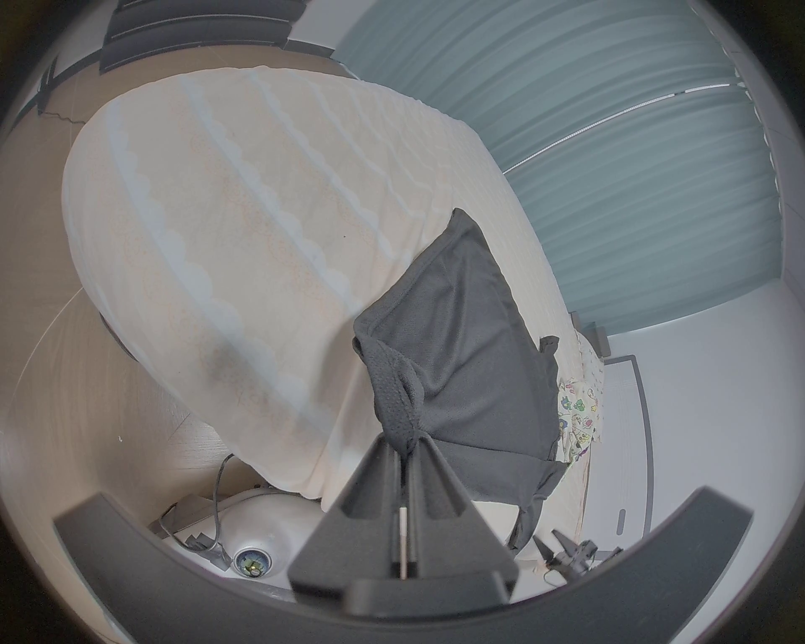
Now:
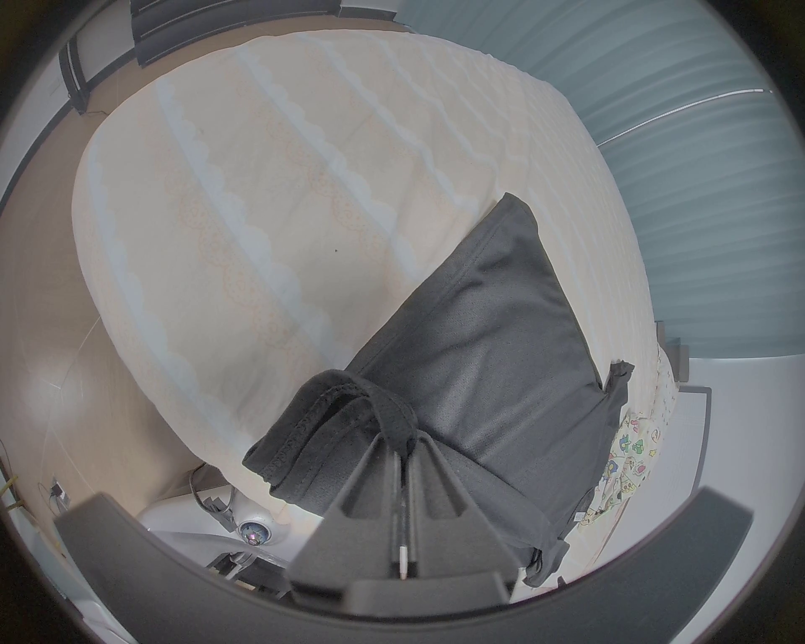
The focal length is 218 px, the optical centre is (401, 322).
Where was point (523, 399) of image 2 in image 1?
[477, 348]
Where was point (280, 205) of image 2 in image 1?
[304, 201]
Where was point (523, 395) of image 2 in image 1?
[476, 344]
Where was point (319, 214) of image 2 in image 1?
[331, 212]
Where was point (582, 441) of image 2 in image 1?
[530, 394]
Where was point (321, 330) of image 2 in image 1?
[342, 287]
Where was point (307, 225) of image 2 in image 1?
[324, 217]
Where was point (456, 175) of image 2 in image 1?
[407, 197]
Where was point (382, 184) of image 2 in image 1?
[365, 198]
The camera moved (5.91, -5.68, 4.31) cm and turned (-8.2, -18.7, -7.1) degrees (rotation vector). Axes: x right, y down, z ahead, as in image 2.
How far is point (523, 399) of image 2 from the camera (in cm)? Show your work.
Match in image 1: (477, 348)
Lens distortion: too large to triangulate
Depth ≈ 17.6 cm
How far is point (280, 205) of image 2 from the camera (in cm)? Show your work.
Match in image 1: (304, 201)
Lens distortion: too large to triangulate
Depth ≈ 11.2 cm
